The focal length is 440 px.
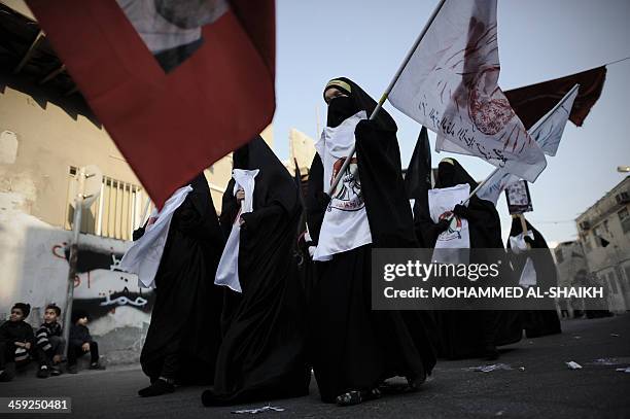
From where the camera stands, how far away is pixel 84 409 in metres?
2.80

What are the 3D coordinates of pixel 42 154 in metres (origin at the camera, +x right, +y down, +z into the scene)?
(-5.15, -1.03, 8.32)

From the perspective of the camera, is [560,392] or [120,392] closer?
[560,392]

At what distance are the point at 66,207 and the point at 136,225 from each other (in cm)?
157

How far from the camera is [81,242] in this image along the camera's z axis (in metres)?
8.37

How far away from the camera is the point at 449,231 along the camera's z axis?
5.26 m

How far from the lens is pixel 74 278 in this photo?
805cm

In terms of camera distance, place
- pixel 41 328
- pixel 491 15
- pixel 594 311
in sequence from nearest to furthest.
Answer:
pixel 491 15, pixel 41 328, pixel 594 311

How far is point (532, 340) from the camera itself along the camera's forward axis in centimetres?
730

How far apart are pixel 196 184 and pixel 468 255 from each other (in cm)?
322

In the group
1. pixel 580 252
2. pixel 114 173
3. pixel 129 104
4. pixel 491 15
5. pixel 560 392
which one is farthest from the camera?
pixel 580 252

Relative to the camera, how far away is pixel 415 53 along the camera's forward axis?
2.98 metres

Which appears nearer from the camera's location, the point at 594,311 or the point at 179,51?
the point at 179,51

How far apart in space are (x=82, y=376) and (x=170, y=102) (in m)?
6.09

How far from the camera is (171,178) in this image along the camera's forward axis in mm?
1662

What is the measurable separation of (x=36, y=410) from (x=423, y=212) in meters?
4.39

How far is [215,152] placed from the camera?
5.67 ft

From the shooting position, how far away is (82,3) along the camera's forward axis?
1.71 metres

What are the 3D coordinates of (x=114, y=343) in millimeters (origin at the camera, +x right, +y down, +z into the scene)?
(-3874, 2589, 8516)

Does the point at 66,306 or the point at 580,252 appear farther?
the point at 580,252

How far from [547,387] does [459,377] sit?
963 millimetres

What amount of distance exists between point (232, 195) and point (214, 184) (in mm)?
8551

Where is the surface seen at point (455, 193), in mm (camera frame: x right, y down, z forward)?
(1747, -205, 5473)
